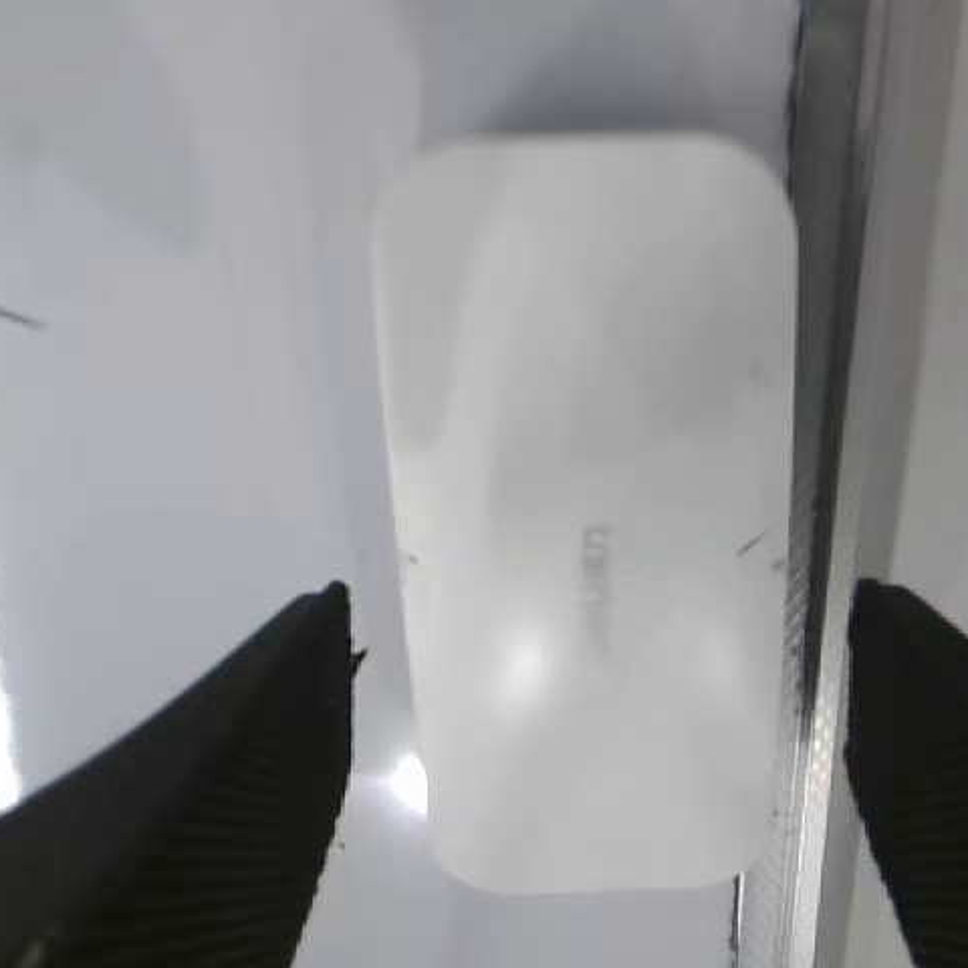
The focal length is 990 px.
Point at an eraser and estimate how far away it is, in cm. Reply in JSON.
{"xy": [585, 505], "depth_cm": 14.7}
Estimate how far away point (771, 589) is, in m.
0.152
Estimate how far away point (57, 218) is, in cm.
15.7
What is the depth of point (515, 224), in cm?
13.4
